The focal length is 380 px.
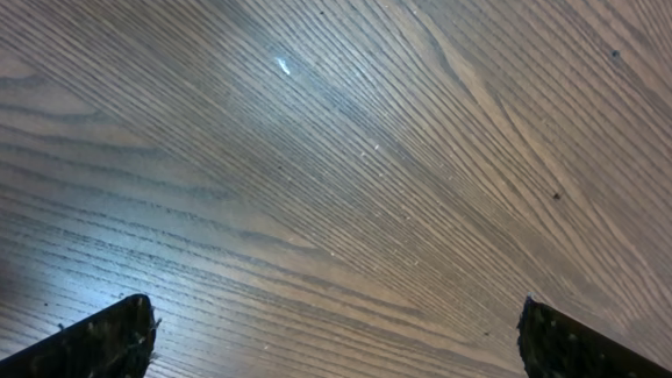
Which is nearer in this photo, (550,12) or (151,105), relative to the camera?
(151,105)

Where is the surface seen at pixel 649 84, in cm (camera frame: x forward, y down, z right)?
(30.7, -8.7, 26.2)

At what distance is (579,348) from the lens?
0.072 meters

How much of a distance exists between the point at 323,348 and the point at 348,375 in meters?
0.036

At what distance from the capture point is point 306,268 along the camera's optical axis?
26.3 centimetres

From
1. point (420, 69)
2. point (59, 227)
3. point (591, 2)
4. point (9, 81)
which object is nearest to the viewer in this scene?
point (9, 81)

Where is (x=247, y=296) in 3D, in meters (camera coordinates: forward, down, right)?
(0.256, 0.072, -0.060)

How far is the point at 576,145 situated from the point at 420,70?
0.157m

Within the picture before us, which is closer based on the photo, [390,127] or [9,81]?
[9,81]

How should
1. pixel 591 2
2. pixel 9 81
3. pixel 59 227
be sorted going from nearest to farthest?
pixel 9 81, pixel 59 227, pixel 591 2

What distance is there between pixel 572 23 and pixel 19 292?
399mm

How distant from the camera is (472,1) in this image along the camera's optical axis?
0.801 ft

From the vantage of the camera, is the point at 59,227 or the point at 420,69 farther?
the point at 420,69

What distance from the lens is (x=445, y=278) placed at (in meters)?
0.301

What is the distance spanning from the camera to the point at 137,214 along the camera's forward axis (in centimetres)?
22.2

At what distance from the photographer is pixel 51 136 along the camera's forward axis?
199mm

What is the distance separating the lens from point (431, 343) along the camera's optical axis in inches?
12.45

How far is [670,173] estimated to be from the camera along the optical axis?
34.4 cm

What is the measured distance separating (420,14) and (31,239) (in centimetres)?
26.2

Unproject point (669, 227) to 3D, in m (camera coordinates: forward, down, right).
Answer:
(0.364, 0.038, 0.330)

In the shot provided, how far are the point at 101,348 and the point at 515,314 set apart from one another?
1.123ft

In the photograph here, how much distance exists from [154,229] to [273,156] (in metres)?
0.083

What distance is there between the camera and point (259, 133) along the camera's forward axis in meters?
0.229
